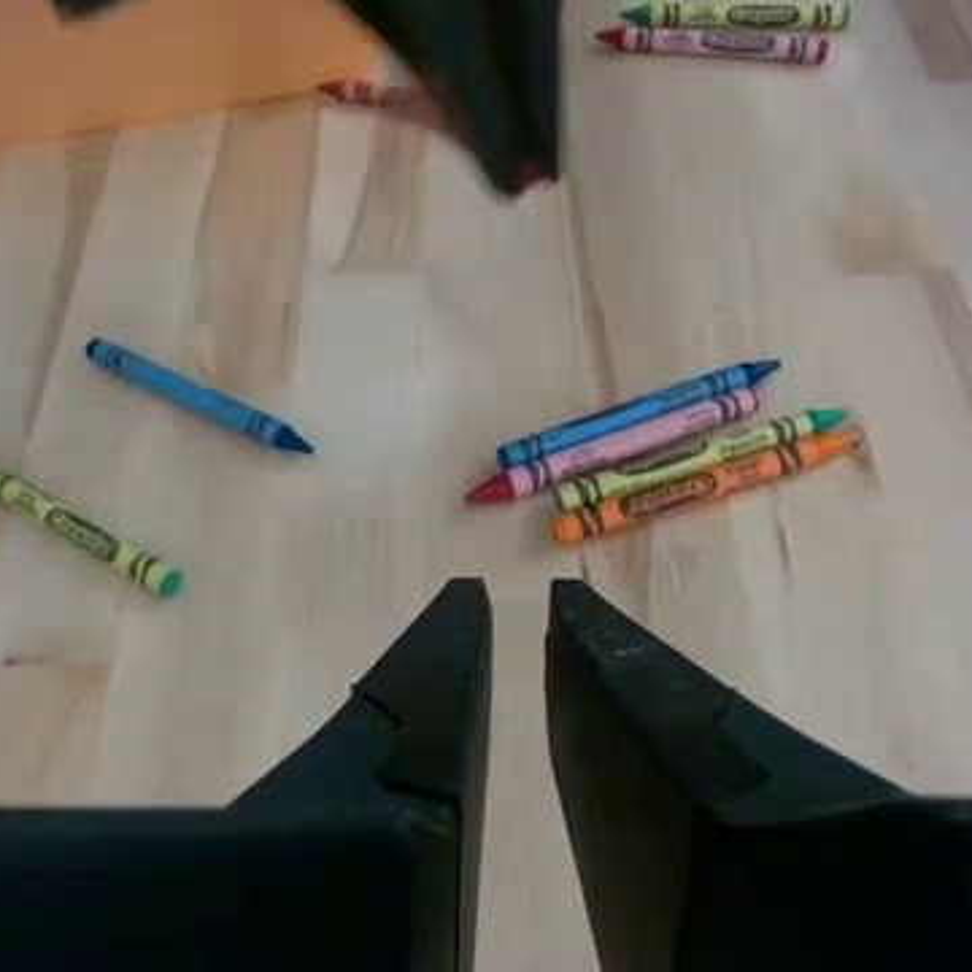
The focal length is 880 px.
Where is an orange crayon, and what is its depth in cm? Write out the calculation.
Location: (797, 457)
Edges: (554, 534), (861, 438)
Span in pixels = sqrt((861 - 554)^2 + (534 - 438)^2) = 322 px
Physical span: about 9.6 cm
Distance from the camera = focal length * physical span / span in pixels = 880 * 9.6 / 322 = 26.2 cm
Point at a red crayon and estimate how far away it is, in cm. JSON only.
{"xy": [792, 49], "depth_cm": 35.1}
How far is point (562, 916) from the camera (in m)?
0.20
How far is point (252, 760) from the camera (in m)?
0.23
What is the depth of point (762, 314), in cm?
28.6
